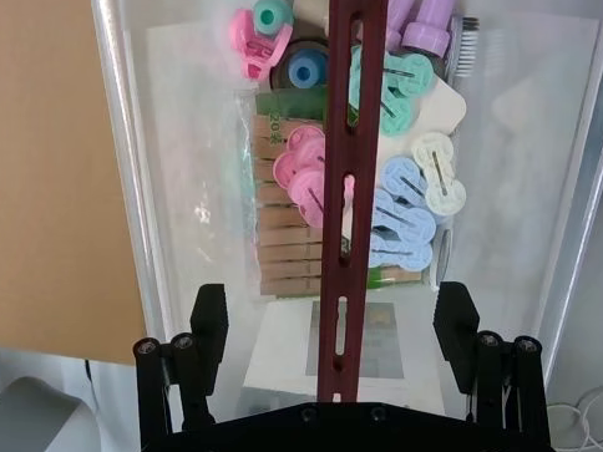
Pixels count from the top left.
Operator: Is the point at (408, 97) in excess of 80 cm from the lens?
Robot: nope
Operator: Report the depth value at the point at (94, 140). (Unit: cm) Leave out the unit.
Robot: 41.0
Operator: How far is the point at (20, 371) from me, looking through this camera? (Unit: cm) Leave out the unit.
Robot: 68.7
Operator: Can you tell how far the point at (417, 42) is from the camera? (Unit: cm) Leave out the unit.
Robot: 31.5
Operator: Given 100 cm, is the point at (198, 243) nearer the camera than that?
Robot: yep
